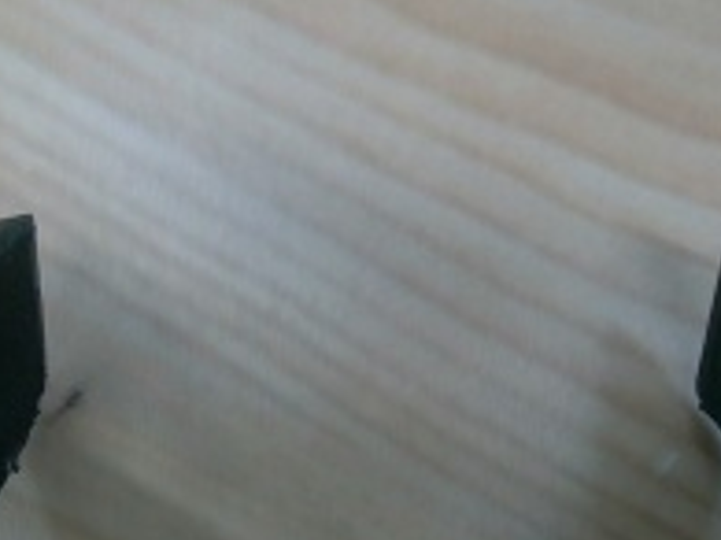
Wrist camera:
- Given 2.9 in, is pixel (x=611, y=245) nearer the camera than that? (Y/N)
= N
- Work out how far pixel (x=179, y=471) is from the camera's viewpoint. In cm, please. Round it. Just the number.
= 10
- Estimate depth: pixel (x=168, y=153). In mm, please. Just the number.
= 119
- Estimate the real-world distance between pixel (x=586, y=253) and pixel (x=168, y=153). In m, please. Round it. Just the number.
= 0.06
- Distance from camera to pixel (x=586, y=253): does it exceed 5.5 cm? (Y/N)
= Y
